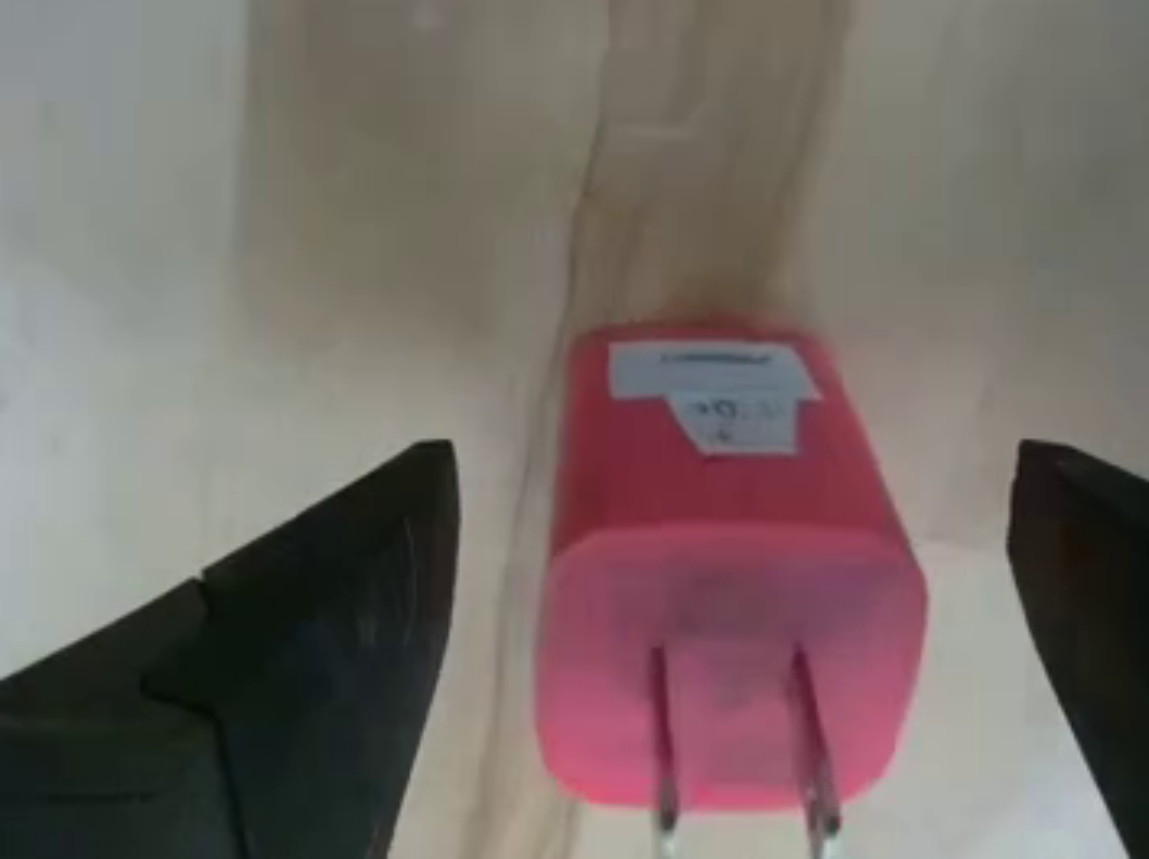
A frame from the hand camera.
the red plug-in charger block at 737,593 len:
4.8 centimeters
